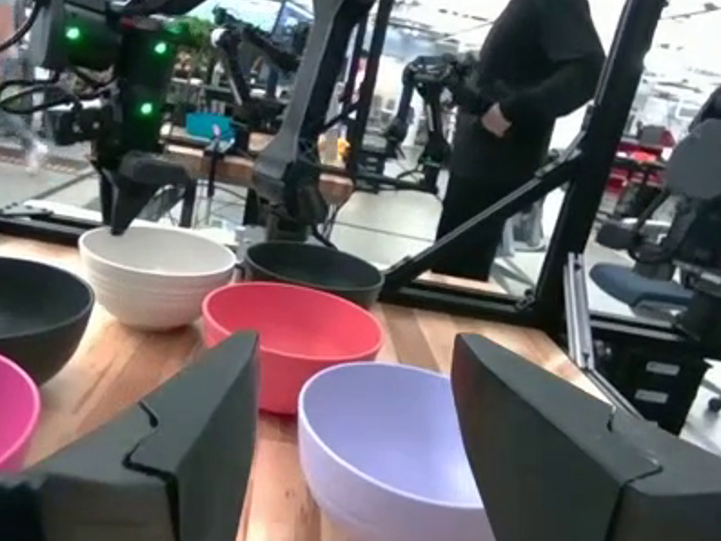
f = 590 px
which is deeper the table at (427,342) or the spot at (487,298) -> spot at (487,298)
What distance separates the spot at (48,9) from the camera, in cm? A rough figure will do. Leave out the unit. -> 48
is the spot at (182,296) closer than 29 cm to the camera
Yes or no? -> no
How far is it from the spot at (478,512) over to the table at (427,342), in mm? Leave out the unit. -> 401
